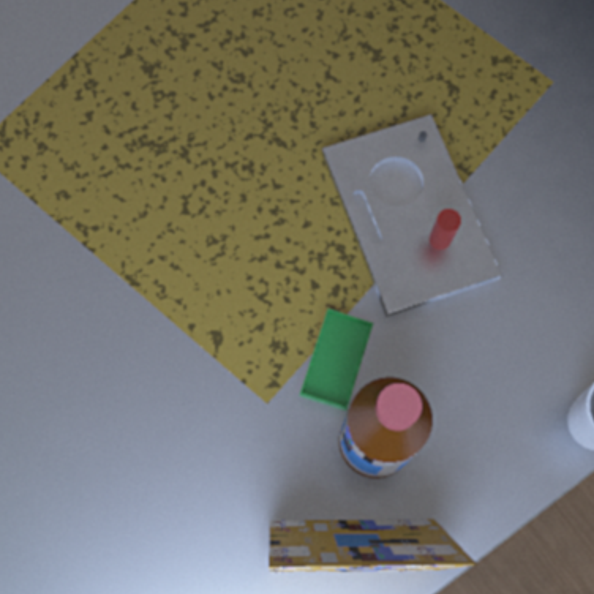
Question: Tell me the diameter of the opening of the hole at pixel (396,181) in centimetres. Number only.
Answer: 4.8

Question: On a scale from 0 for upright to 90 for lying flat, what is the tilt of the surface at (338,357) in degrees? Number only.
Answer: 90

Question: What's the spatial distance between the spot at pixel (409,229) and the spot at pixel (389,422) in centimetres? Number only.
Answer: 24.9

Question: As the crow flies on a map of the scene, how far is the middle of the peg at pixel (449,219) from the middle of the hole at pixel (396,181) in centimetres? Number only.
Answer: 6.7

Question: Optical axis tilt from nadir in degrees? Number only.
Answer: 18

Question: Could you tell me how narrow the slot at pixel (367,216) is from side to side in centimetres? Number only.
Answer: 1.1

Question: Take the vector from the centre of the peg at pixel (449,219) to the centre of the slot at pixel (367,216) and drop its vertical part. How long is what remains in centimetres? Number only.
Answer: 6.7

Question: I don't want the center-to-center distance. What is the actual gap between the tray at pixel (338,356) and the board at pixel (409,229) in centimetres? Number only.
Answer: 1.5

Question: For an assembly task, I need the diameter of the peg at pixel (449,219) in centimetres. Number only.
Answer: 2.1

